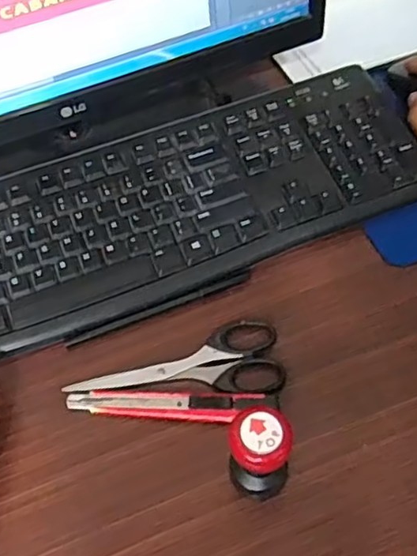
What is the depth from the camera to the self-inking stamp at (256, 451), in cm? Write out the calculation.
Edges: (261, 405), (261, 498)
Actual span across the line of sight ≈ 5.5 cm
Span in the image = 498 - 405 = 93 px
Focal length ≈ 620 px
Depth = focal length · actual span / span in the image = 620 · 5.5 / 93 = 36.7 cm
